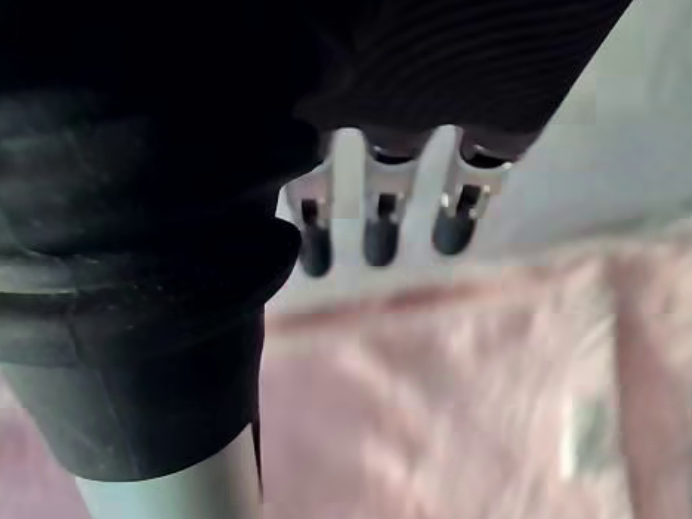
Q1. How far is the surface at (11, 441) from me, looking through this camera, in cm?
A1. approximately 16.1 cm

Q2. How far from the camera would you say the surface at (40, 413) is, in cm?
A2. approximately 5.9 cm

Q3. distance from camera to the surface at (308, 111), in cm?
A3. approximately 6.7 cm

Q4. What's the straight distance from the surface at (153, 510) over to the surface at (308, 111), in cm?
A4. approximately 6.3 cm

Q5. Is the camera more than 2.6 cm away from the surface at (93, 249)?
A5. yes

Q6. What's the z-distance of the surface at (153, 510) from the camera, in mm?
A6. approximately 63 mm

